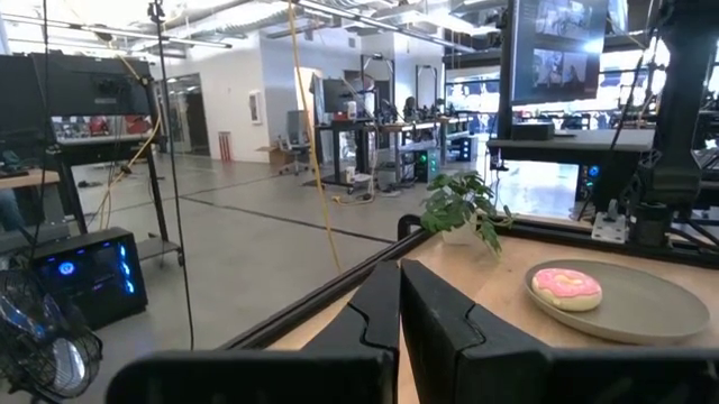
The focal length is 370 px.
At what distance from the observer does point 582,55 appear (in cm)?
129.9

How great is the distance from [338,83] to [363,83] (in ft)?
1.149

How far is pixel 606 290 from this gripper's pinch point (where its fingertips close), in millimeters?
514

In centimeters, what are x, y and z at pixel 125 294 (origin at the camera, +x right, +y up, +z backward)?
(-134.6, -50.6, -204.6)

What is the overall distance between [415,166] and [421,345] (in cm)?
462.8

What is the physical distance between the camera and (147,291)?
2313mm

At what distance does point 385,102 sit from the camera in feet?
15.067

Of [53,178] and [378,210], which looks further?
[378,210]

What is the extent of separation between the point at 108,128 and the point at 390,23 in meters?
3.839

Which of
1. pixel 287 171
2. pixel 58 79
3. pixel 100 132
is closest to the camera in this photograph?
pixel 58 79

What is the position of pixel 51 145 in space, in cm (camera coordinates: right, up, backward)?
(-175.0, 33.9, -202.2)

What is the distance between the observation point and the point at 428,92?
4985 mm

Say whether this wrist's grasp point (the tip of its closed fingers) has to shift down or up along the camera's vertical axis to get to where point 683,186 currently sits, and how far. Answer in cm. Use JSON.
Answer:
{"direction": "up", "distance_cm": 4.8}

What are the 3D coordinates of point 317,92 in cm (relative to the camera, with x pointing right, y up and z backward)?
(-56.4, 141.8, -455.6)

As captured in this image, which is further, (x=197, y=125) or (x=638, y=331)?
(x=197, y=125)

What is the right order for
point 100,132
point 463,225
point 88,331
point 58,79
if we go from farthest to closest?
point 100,132 → point 58,79 → point 88,331 → point 463,225

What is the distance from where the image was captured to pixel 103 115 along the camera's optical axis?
89.75 inches

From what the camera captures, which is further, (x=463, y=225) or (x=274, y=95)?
(x=274, y=95)

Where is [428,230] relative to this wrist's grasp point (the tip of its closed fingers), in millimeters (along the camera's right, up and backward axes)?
(123, -31, -622)

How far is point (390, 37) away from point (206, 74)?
9.399 ft

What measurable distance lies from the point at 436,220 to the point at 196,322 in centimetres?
174.9

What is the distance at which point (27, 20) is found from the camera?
12.094 ft

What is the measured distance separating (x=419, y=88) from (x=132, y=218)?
12.281 ft

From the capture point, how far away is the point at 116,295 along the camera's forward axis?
79.09 inches

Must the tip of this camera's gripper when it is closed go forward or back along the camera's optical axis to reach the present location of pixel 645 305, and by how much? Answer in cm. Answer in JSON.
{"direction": "forward", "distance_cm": 34.7}

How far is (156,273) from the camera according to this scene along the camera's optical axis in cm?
256.7

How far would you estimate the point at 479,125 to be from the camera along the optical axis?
187.69 inches
